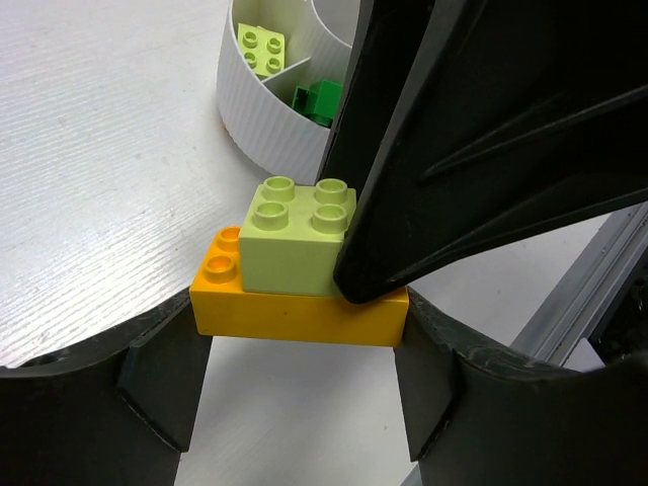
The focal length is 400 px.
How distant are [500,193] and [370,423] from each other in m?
0.241

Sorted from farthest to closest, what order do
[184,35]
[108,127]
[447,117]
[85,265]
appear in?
[184,35]
[108,127]
[85,265]
[447,117]

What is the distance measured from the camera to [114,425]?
0.244 feet

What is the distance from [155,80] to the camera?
1.019ft

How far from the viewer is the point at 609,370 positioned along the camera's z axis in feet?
0.133

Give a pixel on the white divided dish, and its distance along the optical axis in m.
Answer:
(253, 122), 0.257 m

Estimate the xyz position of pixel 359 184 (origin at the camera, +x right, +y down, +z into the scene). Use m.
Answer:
(0.014, -0.020, 0.132)

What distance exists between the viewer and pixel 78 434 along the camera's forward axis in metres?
0.064

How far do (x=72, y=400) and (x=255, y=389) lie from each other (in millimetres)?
218

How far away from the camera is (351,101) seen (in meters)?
0.119

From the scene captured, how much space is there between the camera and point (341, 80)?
0.832 feet

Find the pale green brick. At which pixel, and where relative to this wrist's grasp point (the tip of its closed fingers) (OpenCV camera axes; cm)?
(294, 243), offset (0.0, -1.8, -4.7)

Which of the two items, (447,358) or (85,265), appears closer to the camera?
(447,358)

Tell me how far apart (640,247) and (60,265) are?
59.6cm

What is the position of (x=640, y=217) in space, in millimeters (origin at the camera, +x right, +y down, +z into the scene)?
(412, -38, 500)

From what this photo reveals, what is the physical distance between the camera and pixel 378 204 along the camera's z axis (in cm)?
9.0

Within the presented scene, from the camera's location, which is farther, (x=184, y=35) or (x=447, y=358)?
(x=184, y=35)

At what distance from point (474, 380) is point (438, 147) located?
4.7 cm

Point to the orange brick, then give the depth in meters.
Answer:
(294,316), 0.117 meters

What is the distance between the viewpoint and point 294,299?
113 mm
